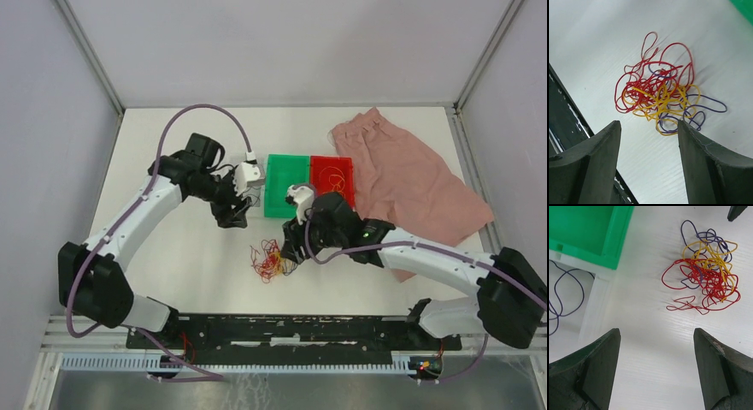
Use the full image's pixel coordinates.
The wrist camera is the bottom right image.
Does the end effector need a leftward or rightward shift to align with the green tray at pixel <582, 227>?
Left
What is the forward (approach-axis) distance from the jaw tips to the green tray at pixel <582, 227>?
7.2 in
